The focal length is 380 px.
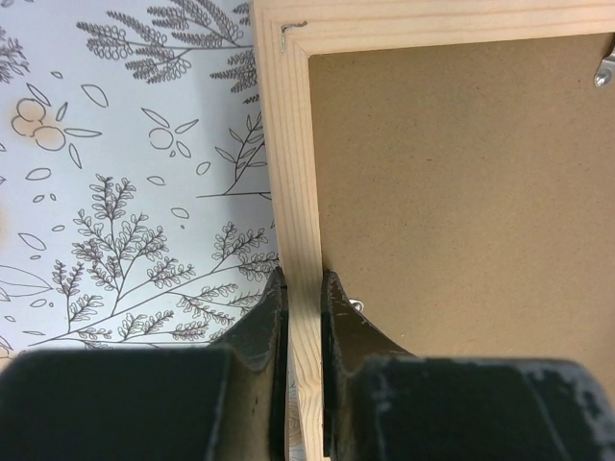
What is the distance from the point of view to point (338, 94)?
0.432 ft

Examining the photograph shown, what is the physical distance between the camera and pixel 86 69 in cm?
12.3

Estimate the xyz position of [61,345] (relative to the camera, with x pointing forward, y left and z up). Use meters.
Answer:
(0.165, 0.112, -0.050)

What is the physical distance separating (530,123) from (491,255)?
0.059 meters

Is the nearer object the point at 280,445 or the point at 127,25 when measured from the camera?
the point at 280,445

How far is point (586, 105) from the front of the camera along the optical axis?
14.6cm

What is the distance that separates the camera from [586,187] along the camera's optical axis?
16.2 cm

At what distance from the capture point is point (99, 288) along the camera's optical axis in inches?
6.16

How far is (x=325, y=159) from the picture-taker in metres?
0.141

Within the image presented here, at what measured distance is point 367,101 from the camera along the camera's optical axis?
0.135 meters

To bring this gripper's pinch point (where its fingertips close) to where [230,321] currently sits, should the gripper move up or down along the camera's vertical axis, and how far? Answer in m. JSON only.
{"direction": "down", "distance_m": 0.022}

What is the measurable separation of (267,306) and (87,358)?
0.072m

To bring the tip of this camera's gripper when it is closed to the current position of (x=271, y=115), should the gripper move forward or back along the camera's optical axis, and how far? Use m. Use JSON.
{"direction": "back", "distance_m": 0.024}

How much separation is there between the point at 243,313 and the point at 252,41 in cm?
11.3

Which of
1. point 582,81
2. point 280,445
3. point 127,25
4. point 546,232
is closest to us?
point 280,445

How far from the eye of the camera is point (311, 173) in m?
0.138

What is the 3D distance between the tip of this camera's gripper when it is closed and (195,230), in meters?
0.050

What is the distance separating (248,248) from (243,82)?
0.066 metres

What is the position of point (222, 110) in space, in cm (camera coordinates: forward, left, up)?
(13.5, 3.3, 4.3)

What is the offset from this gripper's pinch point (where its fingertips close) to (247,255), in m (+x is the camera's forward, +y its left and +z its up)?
(0.012, 0.026, 0.009)

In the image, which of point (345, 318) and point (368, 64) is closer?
point (345, 318)

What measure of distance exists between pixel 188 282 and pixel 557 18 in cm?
16.9

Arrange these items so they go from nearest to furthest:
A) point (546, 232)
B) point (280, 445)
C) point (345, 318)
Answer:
point (280, 445) → point (345, 318) → point (546, 232)

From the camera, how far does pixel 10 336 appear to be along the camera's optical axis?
0.521ft

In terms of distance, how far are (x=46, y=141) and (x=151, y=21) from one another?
5.5 cm

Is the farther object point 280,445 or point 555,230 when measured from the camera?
point 555,230

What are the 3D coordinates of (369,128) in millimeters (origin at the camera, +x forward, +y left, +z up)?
(139, -21, 38)
